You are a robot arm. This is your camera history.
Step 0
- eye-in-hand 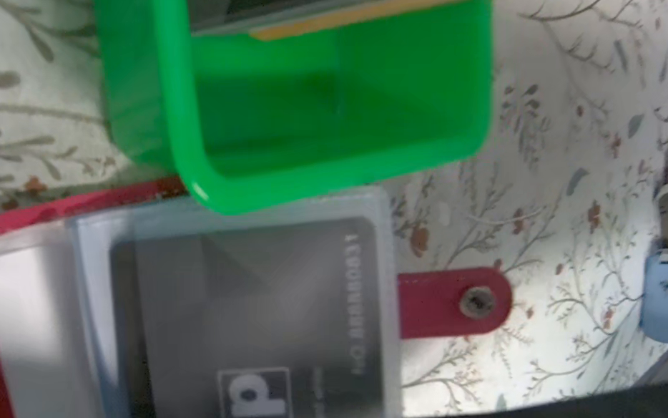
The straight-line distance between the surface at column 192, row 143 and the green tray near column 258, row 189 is 1.5 centimetres.
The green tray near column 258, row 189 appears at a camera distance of 8.0 centimetres.
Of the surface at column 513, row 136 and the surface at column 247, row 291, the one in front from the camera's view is the surface at column 247, row 291.
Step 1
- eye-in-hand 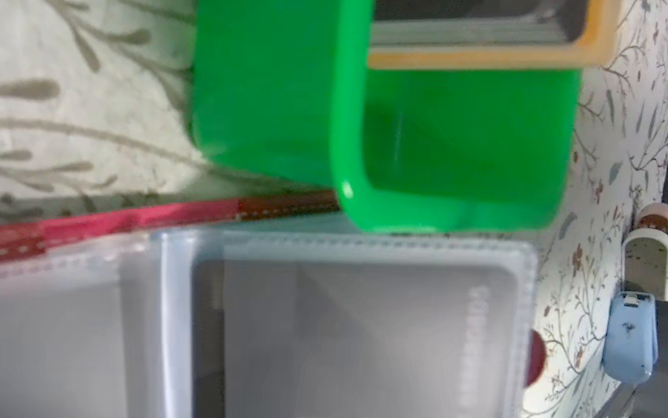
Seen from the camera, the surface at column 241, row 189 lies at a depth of 10.4 centimetres.
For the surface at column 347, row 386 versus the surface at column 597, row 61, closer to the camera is the surface at column 347, row 386.
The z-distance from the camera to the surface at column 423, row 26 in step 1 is 9.2 centimetres.
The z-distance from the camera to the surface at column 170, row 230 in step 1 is 8.1 centimetres.
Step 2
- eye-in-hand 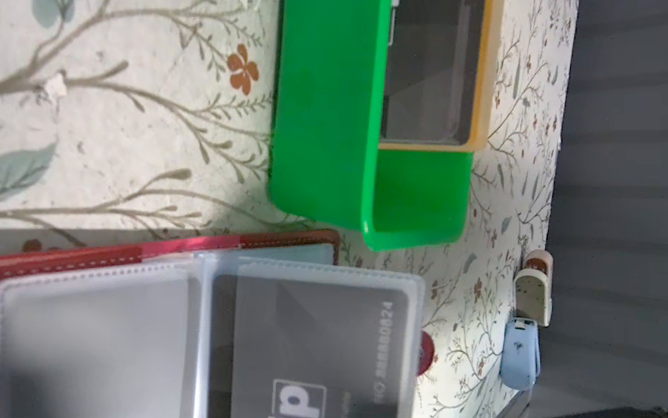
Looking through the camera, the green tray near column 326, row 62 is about 15.4 centimetres away.
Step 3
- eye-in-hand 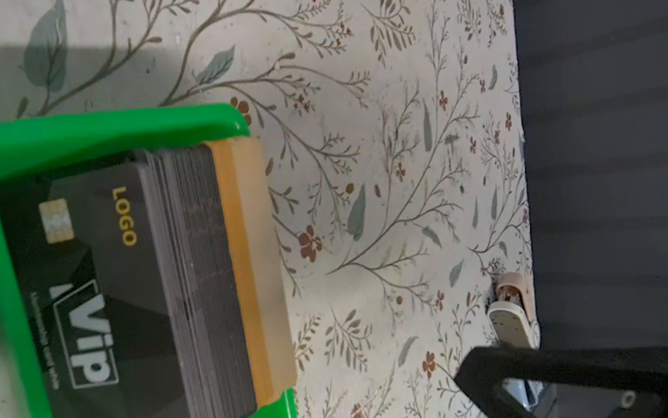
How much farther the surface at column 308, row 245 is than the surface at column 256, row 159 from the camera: 9.8 centimetres.
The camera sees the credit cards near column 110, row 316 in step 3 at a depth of 12.4 centimetres.
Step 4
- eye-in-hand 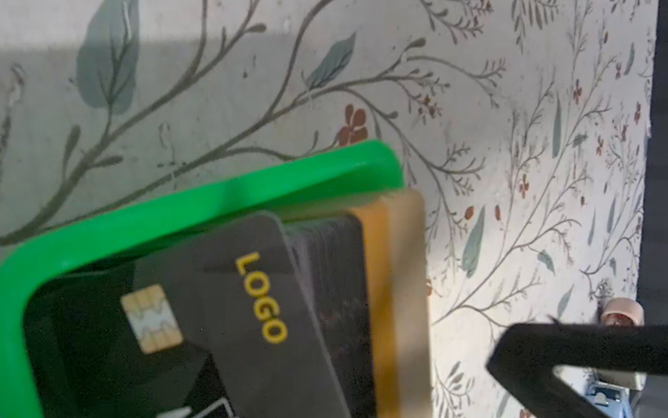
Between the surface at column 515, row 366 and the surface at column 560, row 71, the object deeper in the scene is the surface at column 560, row 71.
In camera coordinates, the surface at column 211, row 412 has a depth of 8.3 centimetres.
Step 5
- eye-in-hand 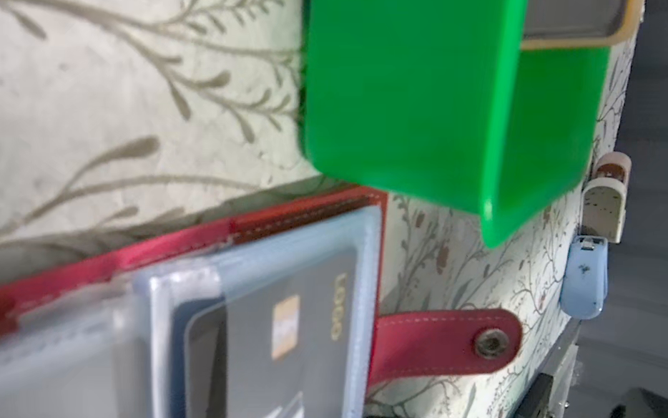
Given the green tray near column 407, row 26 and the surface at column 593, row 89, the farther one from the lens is the surface at column 593, row 89.
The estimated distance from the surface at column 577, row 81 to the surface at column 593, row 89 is 0.5 centimetres.
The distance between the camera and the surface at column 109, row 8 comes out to 6.6 centimetres.
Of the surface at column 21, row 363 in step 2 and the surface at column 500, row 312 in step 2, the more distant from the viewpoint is the surface at column 500, row 312 in step 2.
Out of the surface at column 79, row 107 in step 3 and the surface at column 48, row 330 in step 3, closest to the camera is the surface at column 48, row 330 in step 3.
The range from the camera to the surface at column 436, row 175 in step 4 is 22.3 centimetres.
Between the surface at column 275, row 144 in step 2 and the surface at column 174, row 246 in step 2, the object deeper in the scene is the surface at column 275, row 144 in step 2.
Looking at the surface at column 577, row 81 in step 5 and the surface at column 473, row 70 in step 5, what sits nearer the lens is the surface at column 473, row 70 in step 5.
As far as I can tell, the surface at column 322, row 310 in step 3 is 26.9 centimetres from the camera.
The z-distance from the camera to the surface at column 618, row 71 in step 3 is 57.0 centimetres.
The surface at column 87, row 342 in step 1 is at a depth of 6.6 centimetres.
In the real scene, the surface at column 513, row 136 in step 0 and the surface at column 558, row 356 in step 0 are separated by 13.4 centimetres, point to point.
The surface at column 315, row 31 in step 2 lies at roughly 15.6 centimetres from the camera.
